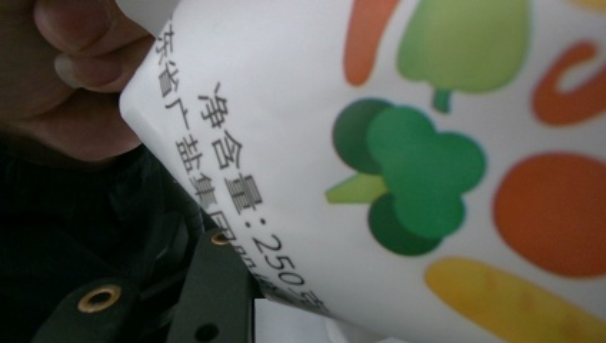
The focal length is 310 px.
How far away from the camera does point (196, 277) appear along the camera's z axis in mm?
70

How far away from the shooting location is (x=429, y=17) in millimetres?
41
